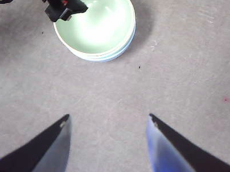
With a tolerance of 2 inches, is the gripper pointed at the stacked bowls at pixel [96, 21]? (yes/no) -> Yes.
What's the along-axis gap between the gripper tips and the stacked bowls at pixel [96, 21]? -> 15.3 inches.
